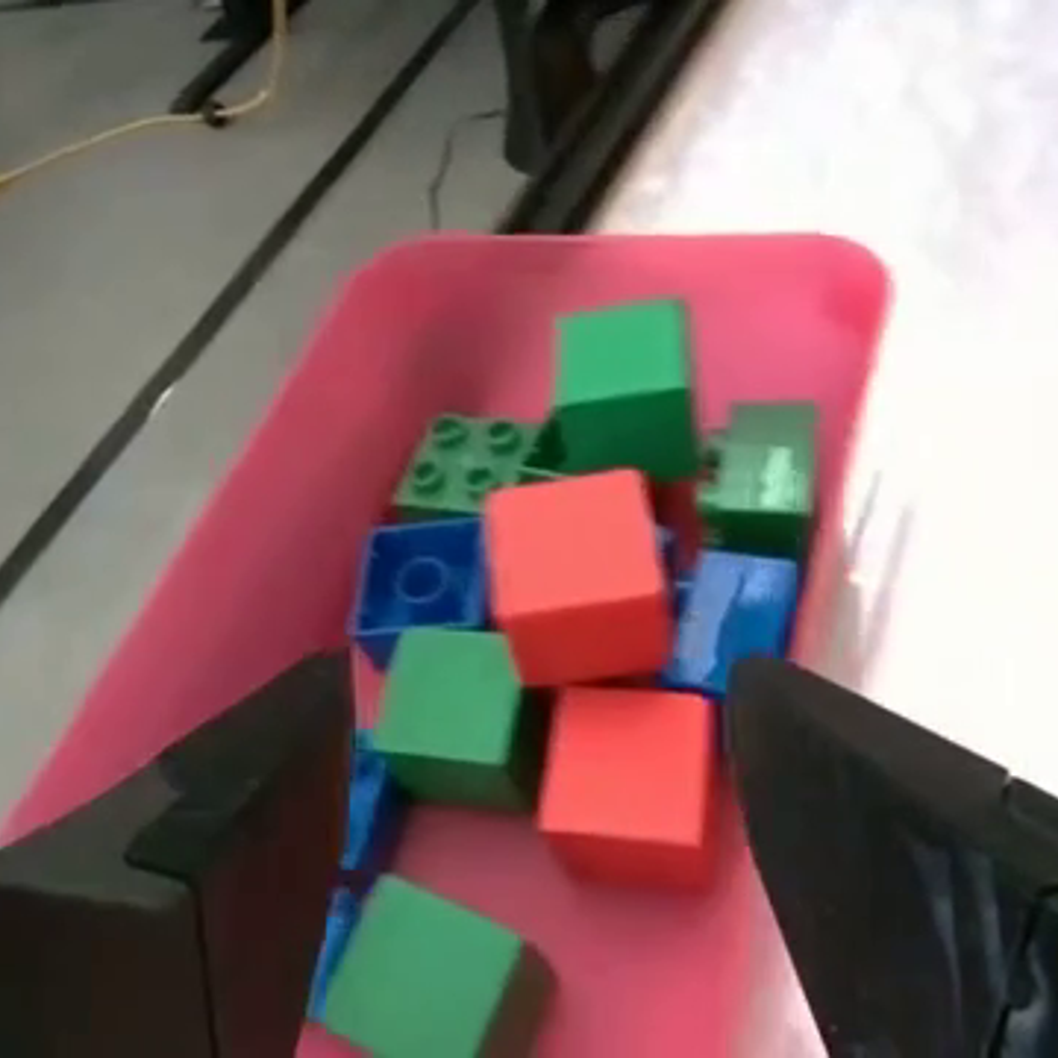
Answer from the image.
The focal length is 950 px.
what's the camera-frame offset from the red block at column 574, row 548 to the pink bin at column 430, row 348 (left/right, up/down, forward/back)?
left: 2.7 cm, up: 5.4 cm and forward: 8.1 cm
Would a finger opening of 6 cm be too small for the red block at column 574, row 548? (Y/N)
N
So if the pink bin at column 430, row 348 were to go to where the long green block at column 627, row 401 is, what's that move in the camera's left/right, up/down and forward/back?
right: 4.3 cm, down: 2.2 cm and back: 5.3 cm
